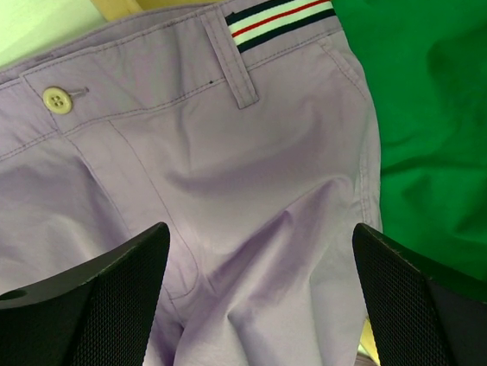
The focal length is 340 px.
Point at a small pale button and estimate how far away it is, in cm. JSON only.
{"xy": [56, 99], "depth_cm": 18.5}
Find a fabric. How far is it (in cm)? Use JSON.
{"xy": [248, 150], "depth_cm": 19.1}
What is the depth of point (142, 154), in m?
0.20
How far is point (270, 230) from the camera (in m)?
0.20
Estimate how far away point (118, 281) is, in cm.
9.8
